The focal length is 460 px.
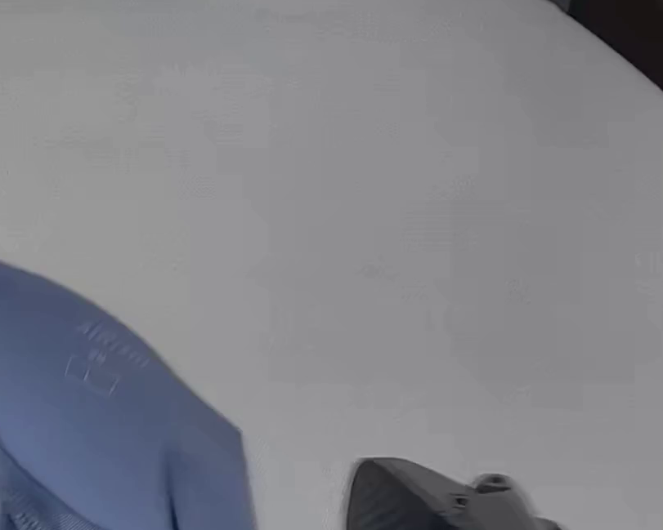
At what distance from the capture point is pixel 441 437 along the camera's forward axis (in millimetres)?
143

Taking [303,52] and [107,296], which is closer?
[107,296]

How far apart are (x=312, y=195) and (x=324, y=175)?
0.59 inches

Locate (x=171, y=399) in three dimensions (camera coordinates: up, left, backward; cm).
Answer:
(-4.3, 4.8, -13.6)

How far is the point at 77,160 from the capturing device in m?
0.208

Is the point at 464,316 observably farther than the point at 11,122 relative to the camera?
No

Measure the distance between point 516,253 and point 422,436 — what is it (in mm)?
97

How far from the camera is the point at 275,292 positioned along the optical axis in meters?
0.170

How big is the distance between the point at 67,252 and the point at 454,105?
0.772 feet

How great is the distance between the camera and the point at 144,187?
199 millimetres

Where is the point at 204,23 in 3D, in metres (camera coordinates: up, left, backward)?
(0.197, 0.091, -0.334)

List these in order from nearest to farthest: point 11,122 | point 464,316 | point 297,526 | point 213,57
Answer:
point 297,526 → point 464,316 → point 11,122 → point 213,57

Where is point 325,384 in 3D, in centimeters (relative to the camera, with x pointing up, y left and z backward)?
(-3.8, 0.1, -15.0)

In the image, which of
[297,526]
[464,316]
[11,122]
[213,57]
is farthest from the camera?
[213,57]

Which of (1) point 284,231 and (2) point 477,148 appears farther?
(2) point 477,148

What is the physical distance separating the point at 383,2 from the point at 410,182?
0.271 metres

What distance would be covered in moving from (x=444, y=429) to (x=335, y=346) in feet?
0.152

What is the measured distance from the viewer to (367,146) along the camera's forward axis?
23.7 centimetres

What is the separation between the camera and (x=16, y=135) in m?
0.217

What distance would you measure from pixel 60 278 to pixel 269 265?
0.083 m

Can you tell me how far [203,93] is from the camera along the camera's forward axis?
25.9 cm

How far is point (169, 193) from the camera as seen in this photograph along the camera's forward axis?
7.79 inches

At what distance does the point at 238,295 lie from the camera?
0.549 feet
